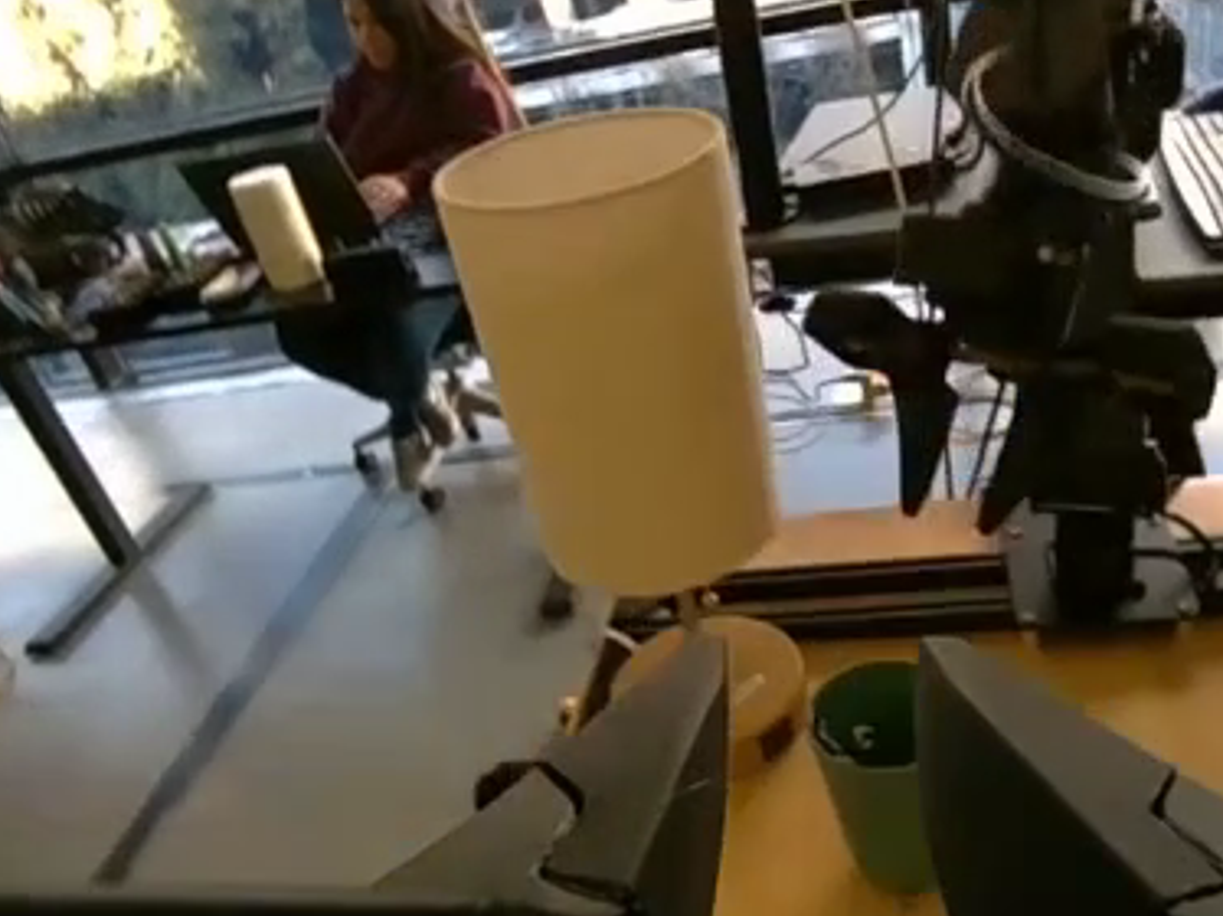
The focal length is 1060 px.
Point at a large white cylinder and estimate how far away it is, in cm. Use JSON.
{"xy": [590, 204], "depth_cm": 49.5}
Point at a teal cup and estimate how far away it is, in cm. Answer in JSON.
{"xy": [864, 698], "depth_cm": 60.7}
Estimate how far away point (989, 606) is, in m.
0.799
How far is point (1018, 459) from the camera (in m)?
0.480
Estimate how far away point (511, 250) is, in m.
0.513
